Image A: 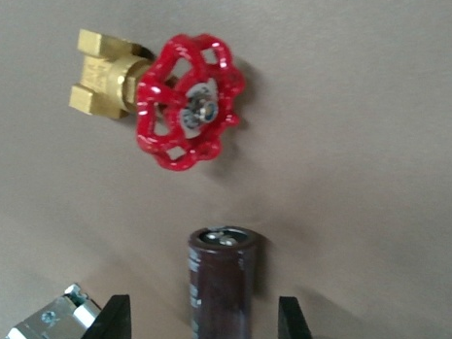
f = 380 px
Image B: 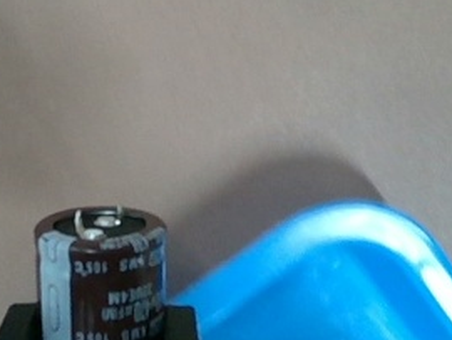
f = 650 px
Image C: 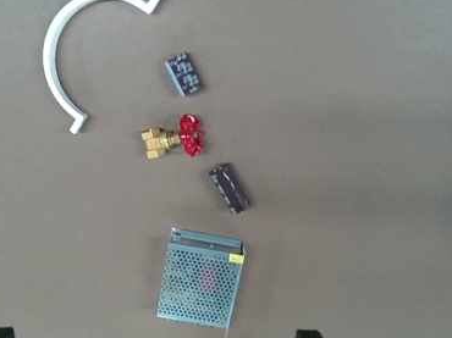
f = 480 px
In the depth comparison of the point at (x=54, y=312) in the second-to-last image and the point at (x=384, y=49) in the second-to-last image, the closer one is the point at (x=54, y=312) in the second-to-last image.
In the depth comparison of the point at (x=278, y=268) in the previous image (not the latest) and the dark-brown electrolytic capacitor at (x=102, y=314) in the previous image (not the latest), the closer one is the dark-brown electrolytic capacitor at (x=102, y=314) in the previous image (not the latest).
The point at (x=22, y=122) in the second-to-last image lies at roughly 229 millimetres from the camera.
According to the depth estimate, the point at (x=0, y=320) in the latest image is 664 millimetres from the camera.
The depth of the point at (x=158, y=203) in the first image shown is 187 millimetres.
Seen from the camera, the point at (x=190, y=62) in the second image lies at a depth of 231 millimetres.
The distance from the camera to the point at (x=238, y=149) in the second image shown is 242 millimetres.
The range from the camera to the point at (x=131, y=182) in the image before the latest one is 240 millimetres.
